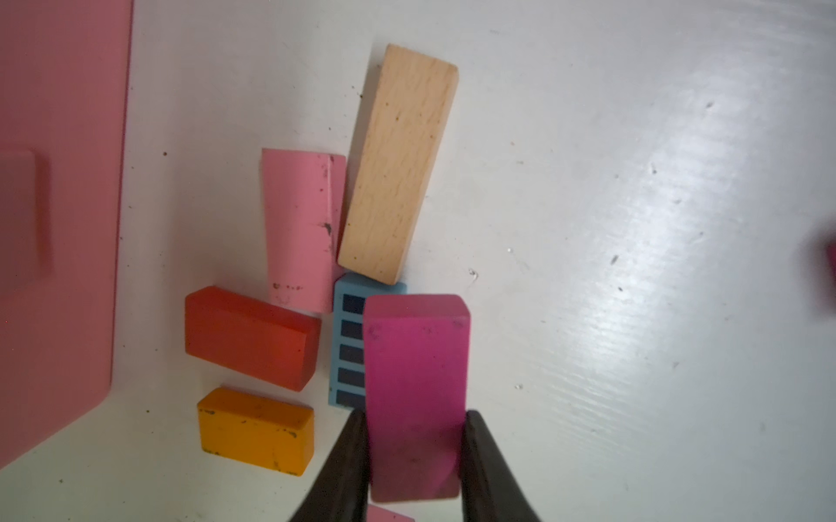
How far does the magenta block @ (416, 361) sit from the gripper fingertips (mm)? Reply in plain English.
The gap from the gripper tips to the magenta block @ (416, 361) is around 34 mm.
